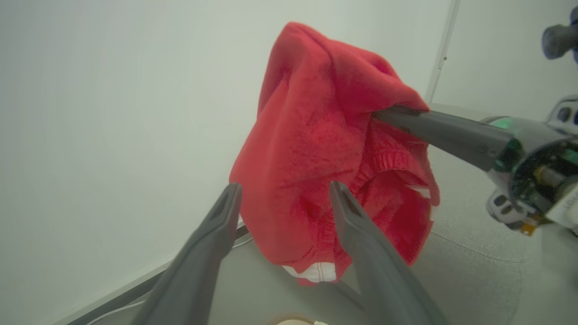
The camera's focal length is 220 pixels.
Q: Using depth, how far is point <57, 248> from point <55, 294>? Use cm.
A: Approximately 12.6 cm.
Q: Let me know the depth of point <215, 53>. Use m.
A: The camera is 0.490 m from point <215, 53>.
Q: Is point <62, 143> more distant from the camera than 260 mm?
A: Yes
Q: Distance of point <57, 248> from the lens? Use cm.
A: Estimated at 41.7 cm.
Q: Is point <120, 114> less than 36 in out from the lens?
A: Yes
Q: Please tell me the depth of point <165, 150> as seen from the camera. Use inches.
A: Close to 19.7 in.
